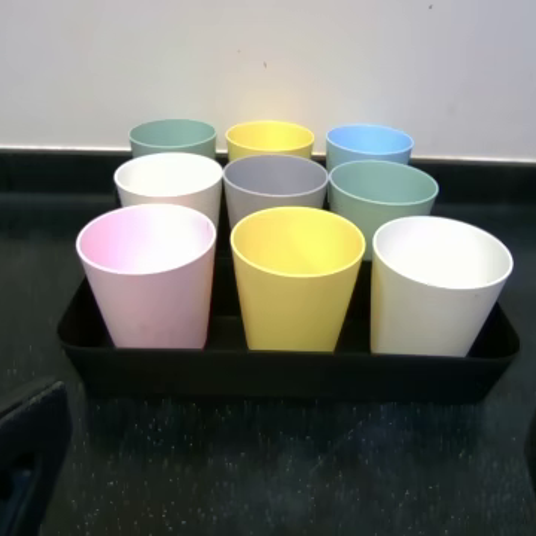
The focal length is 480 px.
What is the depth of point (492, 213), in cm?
50.3
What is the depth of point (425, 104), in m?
0.49
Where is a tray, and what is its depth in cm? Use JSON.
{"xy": [219, 371], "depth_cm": 27.0}
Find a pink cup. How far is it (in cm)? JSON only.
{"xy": [146, 243], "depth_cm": 29.4}
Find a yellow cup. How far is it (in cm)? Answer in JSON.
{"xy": [300, 244], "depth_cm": 30.1}
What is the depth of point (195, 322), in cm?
27.8
